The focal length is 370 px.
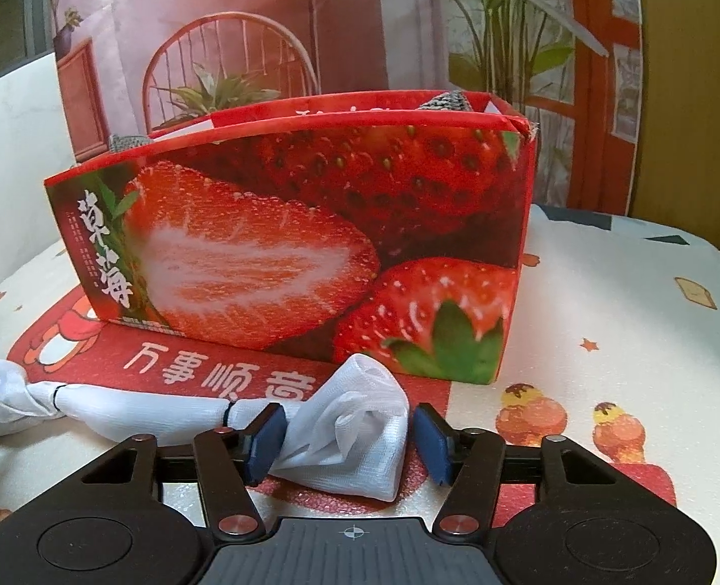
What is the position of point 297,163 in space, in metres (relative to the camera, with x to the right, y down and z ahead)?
(-0.024, -0.052, 0.143)

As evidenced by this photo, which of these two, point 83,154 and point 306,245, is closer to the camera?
point 306,245

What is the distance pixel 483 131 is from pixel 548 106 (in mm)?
457

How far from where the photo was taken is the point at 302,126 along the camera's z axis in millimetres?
134

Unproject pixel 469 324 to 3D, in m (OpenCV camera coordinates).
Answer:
(0.049, 0.014, 0.163)

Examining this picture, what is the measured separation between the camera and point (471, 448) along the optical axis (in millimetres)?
89

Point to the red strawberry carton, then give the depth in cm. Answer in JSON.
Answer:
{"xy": [317, 236], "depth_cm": 16.0}

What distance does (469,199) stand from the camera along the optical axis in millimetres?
132

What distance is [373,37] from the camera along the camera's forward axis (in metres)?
0.472

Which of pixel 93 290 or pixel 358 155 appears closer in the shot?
pixel 358 155

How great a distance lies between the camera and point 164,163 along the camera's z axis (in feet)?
0.521

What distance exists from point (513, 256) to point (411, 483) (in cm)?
10.0

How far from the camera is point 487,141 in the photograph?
118mm

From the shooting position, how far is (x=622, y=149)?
0.430 metres

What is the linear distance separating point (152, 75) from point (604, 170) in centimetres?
83.4

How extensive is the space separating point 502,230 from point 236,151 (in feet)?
0.370

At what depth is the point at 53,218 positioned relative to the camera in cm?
88.9
